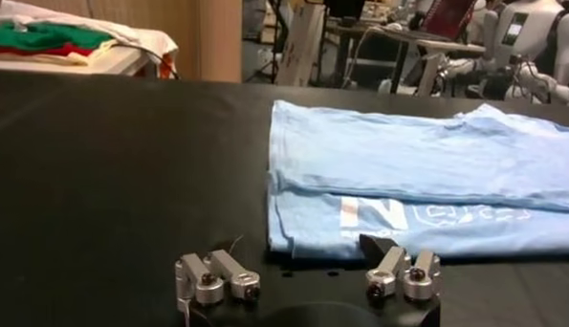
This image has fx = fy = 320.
[request] Point [99, 210] is how far from the camera? Report lengths in meters. Just the number.
[reply] 0.25
[request] I need the depth offset of point [530, 44] relative to point [114, 145], please. Report lengths in meters. Just the number.
[reply] 1.30
[request] dist point [459, 150] to point [533, 10]? Report lengths in meters. Just the number.
[reply] 1.80
[request] farther from camera: point [269, 69] or point [533, 10]?
[reply] point [269, 69]
